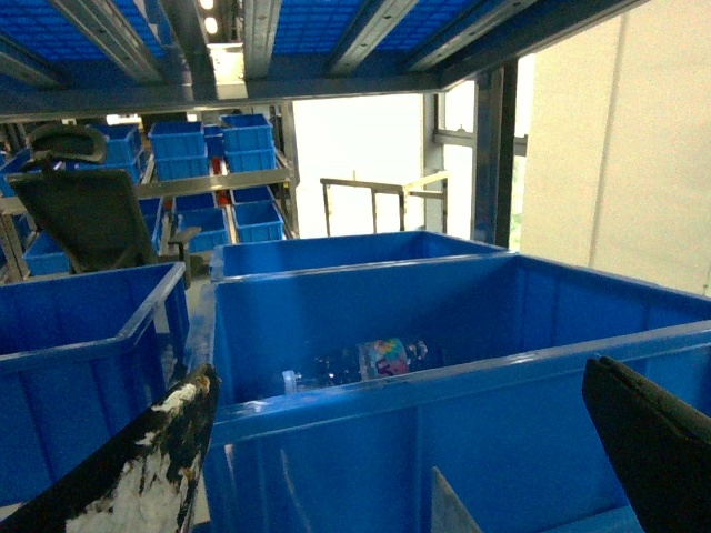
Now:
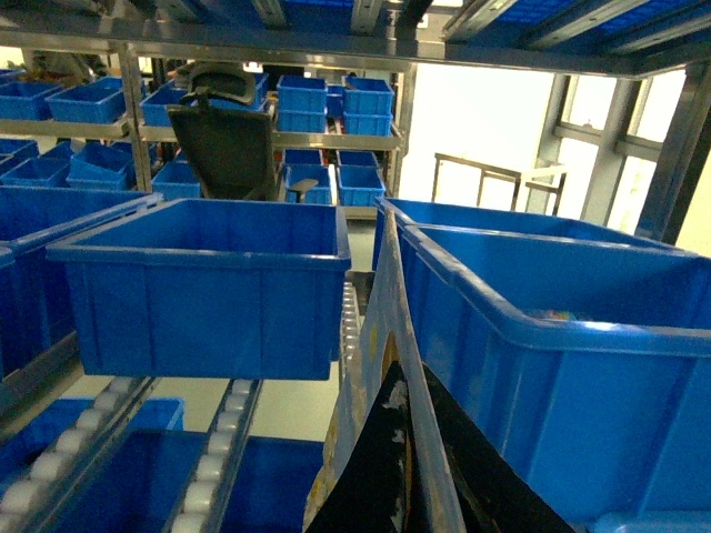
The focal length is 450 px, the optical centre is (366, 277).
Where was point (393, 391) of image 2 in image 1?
on the gripper
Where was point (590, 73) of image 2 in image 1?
[399, 91]
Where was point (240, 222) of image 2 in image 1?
[65, 299]
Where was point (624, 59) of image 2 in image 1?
[426, 75]
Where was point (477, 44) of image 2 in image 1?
[277, 79]
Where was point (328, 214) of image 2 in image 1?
[162, 274]
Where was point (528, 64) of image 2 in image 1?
[335, 91]
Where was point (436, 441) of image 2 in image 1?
on the gripper
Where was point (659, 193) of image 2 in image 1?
[485, 197]
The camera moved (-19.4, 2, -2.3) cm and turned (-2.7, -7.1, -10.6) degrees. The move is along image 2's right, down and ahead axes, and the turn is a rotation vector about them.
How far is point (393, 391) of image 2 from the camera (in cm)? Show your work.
Same point in image 1: it moves with the camera, so can't triangulate
Depth: about 8.3 cm
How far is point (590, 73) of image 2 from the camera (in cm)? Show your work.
Same point in image 1: (399, 91)
Lens distortion: small
Without the rotation = (399, 91) rotated by (2.7, 7.1, 10.6) degrees = (494, 76)
Parallax in x = 494 - 590 = -96 px
Pixels from centre = 494 - 366 = 128 px
Depth = (focal length * move right - pixels from centre * move ahead) / parallax = (450 * (-19.4) - 128 * (-2.3)) / (-96) = (-8730 - (-294.4)) / (-96) = -8435.6 / (-96) = 87.9 cm
